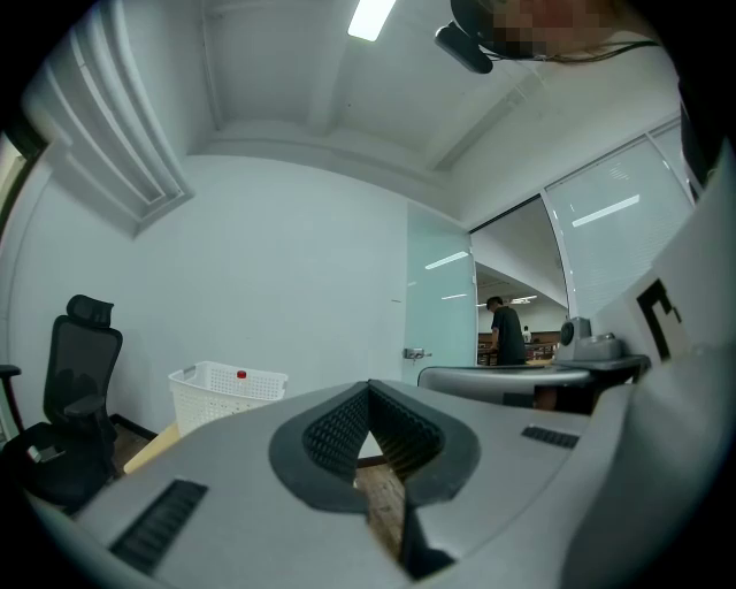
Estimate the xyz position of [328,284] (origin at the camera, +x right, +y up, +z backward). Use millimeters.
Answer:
(-293, 72, -1239)

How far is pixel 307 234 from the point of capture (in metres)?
1.239

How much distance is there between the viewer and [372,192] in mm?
1516

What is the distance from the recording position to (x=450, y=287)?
5.250ft

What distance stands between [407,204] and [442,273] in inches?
31.30

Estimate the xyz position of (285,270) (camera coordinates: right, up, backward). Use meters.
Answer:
(-0.581, 0.167, -1.143)

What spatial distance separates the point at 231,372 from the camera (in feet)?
1.817

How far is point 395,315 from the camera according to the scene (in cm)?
139.5

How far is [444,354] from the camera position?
1.467 metres

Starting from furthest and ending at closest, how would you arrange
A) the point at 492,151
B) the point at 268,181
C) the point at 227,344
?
the point at 492,151
the point at 268,181
the point at 227,344

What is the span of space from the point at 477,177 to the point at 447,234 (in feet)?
3.307

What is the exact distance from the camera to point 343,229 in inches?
53.18

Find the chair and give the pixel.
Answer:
(69, 403)

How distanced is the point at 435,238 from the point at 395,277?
0.637 metres

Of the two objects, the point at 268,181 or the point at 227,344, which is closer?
the point at 227,344

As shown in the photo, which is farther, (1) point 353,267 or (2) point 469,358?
(2) point 469,358

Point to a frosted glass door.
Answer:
(438, 312)

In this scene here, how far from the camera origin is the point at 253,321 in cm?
101.6

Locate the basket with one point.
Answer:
(225, 395)

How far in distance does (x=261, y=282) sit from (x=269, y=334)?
355 millimetres
